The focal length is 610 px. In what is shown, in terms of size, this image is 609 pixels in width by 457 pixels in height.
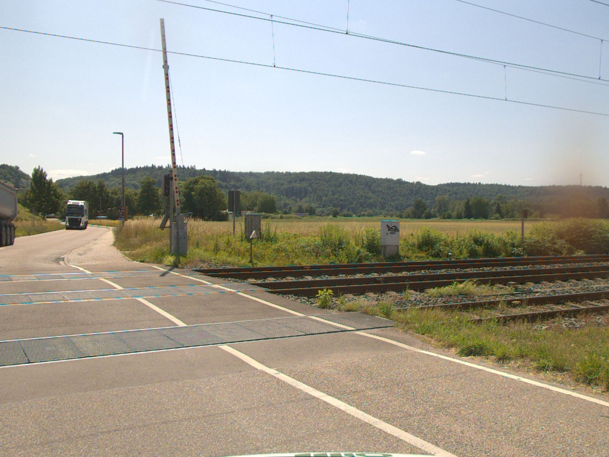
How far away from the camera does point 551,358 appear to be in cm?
647

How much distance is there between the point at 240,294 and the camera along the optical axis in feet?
41.1

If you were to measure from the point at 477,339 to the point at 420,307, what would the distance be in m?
3.06

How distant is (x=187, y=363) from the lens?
7.20 metres

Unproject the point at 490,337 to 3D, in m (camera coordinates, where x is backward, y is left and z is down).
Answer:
(-7.73, -2.35, 1.31)

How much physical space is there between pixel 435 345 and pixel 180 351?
3.22 m

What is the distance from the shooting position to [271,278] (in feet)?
57.4

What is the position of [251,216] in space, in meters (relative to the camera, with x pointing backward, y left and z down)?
(-23.92, 2.06, -0.44)

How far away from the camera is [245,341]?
8291 millimetres

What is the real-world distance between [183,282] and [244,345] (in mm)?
7082

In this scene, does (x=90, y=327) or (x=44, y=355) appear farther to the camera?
(x=90, y=327)

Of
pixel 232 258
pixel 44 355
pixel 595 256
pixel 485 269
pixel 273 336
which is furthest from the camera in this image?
pixel 595 256

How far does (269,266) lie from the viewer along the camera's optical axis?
826 inches

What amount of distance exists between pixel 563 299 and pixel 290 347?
751cm

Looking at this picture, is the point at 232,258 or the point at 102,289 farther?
the point at 232,258

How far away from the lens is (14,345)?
7.81 m

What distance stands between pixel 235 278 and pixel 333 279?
8.52ft

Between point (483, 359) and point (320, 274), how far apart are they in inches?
457

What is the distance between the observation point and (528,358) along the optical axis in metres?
6.79

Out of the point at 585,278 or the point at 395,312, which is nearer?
the point at 395,312

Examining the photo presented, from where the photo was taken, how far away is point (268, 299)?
12.0 meters

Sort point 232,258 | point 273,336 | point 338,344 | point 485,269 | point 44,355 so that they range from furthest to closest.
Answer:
point 232,258, point 485,269, point 273,336, point 338,344, point 44,355

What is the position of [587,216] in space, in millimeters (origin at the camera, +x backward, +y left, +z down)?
(-31661, -14627, -577)
